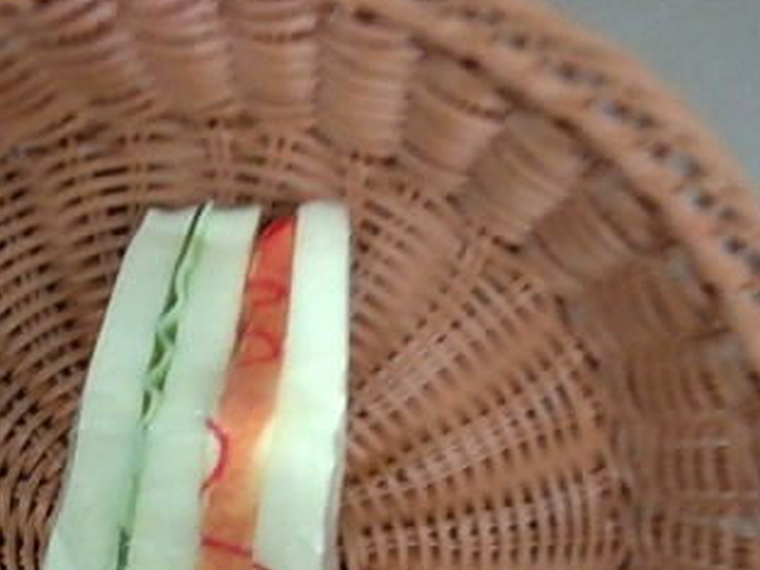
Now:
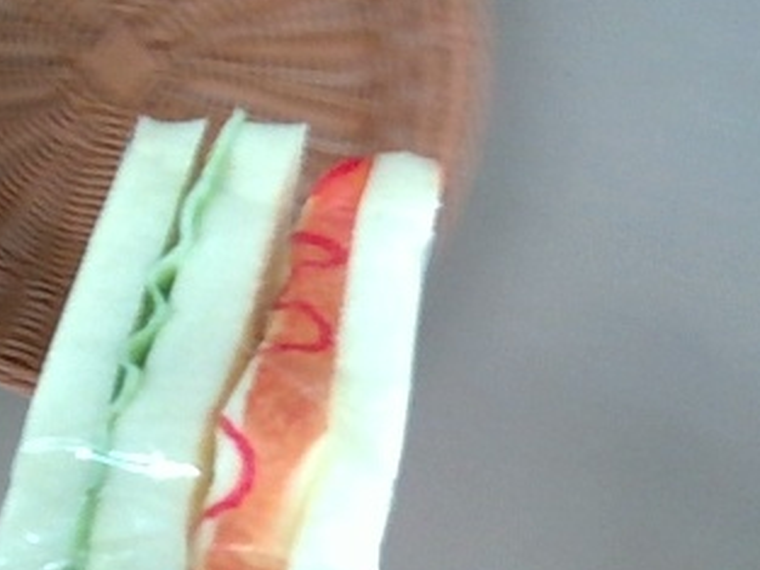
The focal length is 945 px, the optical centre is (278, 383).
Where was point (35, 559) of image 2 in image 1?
moved
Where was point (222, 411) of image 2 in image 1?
moved
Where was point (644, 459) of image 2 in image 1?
out of view
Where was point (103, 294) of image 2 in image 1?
moved
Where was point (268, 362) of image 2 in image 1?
moved
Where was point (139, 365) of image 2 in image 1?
moved
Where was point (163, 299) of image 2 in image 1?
moved
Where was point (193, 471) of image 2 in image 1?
moved
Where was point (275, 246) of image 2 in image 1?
moved
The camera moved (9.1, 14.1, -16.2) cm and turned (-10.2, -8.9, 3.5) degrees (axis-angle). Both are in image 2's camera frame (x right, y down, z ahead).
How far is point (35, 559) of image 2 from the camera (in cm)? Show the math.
Same point in image 1: it moved, so can't triangulate
Depth ~ 11.3 cm
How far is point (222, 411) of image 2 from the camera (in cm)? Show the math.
Same point in image 1: it moved, so can't triangulate
Depth ~ 12.0 cm
